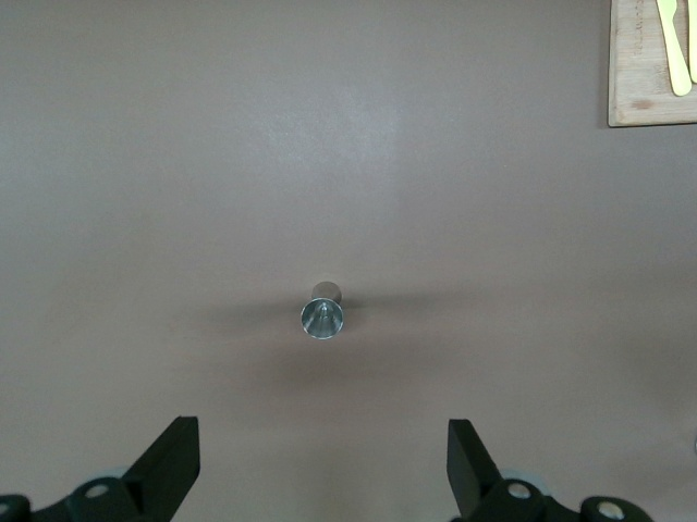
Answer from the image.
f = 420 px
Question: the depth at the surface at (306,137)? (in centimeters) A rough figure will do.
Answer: 55

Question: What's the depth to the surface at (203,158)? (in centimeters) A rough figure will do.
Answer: 55

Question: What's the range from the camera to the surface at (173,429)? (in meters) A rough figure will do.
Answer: 0.16

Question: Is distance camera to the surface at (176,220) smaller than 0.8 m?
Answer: Yes.

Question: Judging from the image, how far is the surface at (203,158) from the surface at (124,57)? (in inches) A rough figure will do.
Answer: 6

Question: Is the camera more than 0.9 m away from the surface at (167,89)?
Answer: No.

